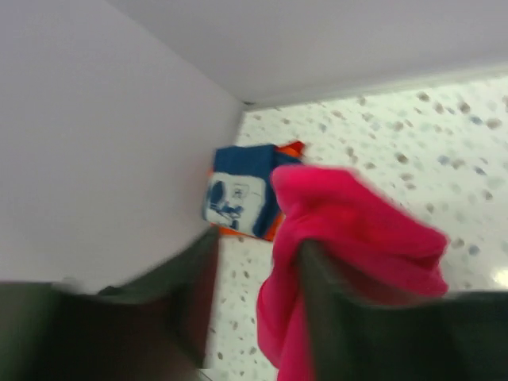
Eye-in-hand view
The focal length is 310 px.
Should the hand be moved left or right to match up with the shirt near (349,231)? Reply in plain English.
Right!
